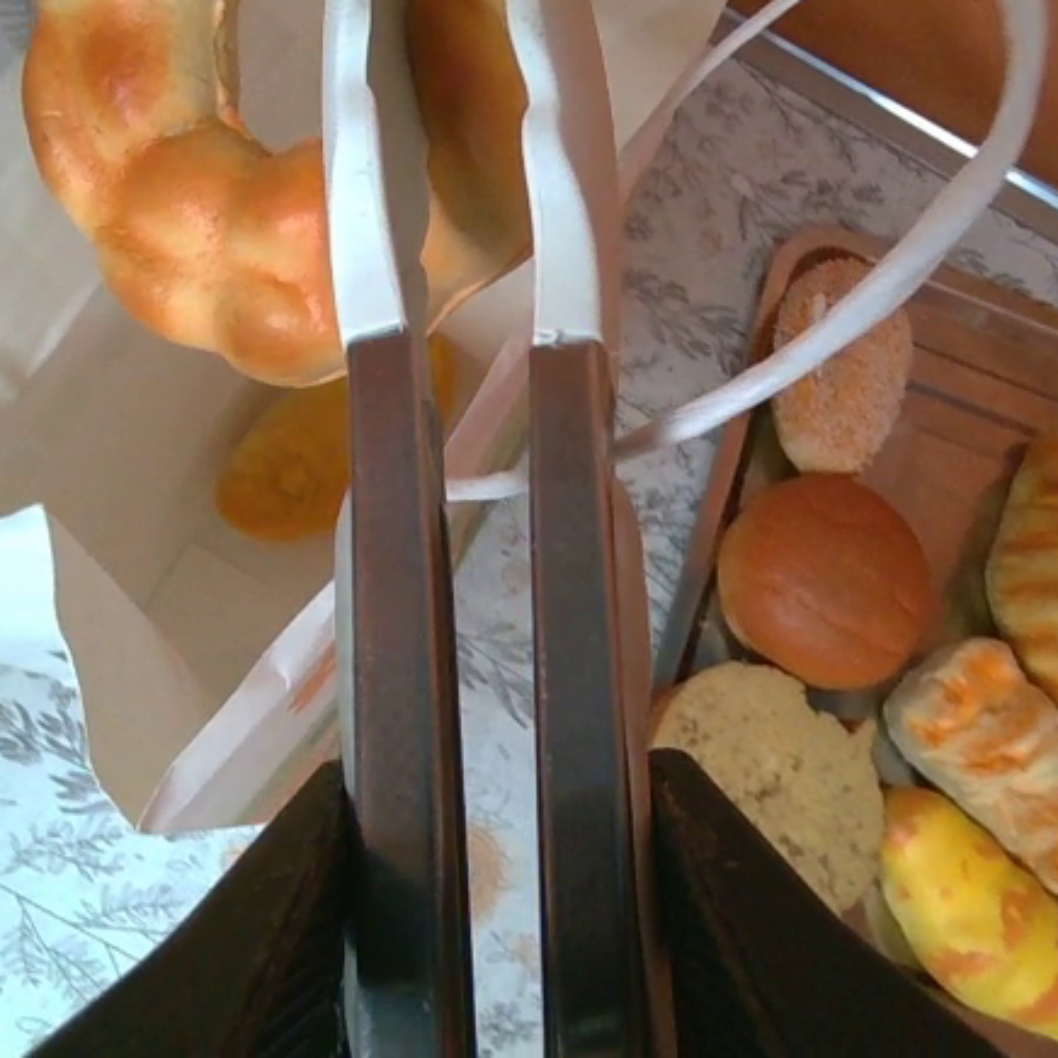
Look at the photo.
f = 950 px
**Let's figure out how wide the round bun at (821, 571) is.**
91 millimetres

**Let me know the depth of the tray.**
489 millimetres

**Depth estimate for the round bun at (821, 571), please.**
393 millimetres

